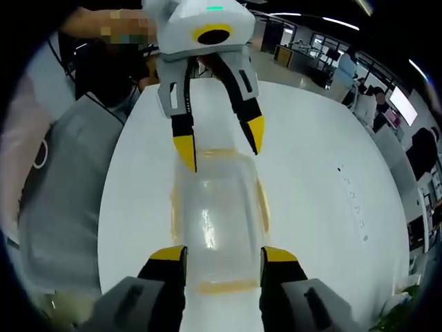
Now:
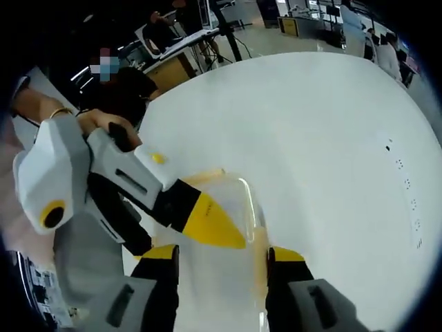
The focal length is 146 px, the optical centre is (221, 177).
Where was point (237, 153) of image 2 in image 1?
[231, 149]
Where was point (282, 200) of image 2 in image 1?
[263, 186]
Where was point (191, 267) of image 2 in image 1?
[187, 234]
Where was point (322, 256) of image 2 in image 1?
[292, 229]
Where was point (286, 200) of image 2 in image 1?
[266, 187]
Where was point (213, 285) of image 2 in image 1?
[208, 250]
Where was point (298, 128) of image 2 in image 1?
[276, 143]
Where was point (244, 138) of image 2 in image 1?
[237, 140]
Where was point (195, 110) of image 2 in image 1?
[195, 107]
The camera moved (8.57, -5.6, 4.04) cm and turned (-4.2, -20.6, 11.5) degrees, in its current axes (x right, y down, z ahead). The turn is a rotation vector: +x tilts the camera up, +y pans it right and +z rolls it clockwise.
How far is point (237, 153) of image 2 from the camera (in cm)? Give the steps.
Same point in image 1: (231, 149)
Lens distortion: small
With the camera's turn undone = (231, 149) rotated by (4.2, 20.6, -11.5) degrees = (280, 127)
Parallax in x = 280 − 237 = 43 px
Pixels from centre = 280 − 221 = 59 px
Depth = (focal length × move right − pixels from centre × move ahead) / parallax = (146 × 8.57 − 59 × 4.04) / 43 = (1251.22 − 238.36) / 43 = 1012.86 / 43 = 23.6 cm
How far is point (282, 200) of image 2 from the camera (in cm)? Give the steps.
Same point in image 1: (263, 186)
Lens distortion: small
With the camera's turn undone = (263, 186) rotated by (4.2, 20.6, -11.5) degrees = (329, 160)
Parallax in x = 329 − 282 = 47 px
Pixels from centre = 329 − 221 = 108 px
Depth = (focal length × move right − pixels from centre × move ahead) / parallax = (146 × 8.57 − 108 × 4.04) / 47 = (1251.22 − 436.32) / 47 = 814.9 / 47 = 17.3 cm
